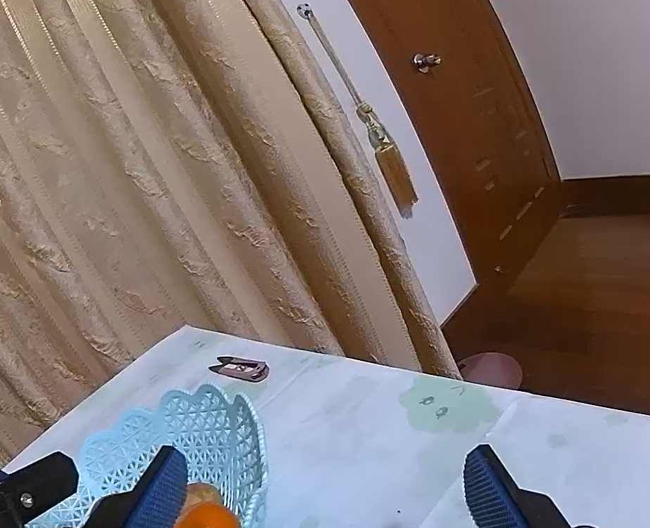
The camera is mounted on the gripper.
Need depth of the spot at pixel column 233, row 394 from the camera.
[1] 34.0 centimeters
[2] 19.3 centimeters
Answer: 1
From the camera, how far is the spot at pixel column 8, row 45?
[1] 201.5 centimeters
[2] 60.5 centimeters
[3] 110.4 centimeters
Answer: 2
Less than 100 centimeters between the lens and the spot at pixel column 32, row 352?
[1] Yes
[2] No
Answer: 1
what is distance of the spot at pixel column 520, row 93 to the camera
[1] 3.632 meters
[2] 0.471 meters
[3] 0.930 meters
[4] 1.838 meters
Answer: 4
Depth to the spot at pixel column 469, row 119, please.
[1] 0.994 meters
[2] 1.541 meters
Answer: 2
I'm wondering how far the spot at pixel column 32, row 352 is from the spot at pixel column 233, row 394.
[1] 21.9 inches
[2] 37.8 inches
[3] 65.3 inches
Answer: 1
